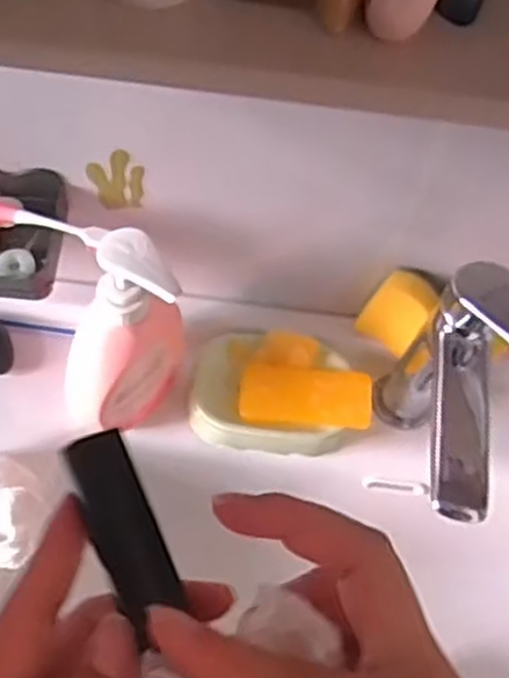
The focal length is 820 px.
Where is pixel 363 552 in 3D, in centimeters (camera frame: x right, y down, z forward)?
(3.4, 6.8, 26.1)

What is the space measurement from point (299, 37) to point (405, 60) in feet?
0.18

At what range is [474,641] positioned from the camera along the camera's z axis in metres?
0.79

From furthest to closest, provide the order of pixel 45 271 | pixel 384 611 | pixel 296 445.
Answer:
pixel 296 445 → pixel 45 271 → pixel 384 611

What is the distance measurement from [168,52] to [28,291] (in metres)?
0.22

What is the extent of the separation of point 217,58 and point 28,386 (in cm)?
33.8

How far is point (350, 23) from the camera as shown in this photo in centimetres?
40.4

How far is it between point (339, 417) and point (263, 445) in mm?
63

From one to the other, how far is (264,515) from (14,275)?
36.4 cm

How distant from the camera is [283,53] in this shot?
0.42 metres

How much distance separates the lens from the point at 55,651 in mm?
252

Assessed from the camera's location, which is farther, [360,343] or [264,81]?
[360,343]

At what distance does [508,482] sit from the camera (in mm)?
805

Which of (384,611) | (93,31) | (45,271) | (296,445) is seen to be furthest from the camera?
(296,445)

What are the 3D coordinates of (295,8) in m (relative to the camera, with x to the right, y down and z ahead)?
(0.018, -0.158, 0.407)

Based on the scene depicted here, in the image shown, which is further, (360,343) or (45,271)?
(360,343)

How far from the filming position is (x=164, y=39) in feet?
1.38

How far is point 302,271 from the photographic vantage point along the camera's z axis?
705mm

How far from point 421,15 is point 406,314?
1.012 ft

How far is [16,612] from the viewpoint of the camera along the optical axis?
0.25 metres

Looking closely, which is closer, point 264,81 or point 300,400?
point 264,81

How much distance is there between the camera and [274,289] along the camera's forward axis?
2.332 ft

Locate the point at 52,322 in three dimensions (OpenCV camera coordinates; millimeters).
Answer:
(-178, -14, 711)
